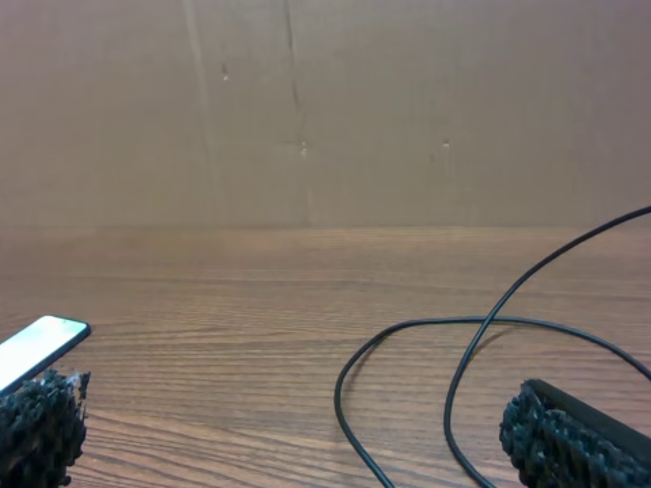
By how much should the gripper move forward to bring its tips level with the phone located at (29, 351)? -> Roughly 27.3 centimeters.
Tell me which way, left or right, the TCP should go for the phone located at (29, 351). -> Left.
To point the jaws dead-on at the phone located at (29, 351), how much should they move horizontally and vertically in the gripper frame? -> 27.3 centimeters to the left, 20.6 centimeters down.
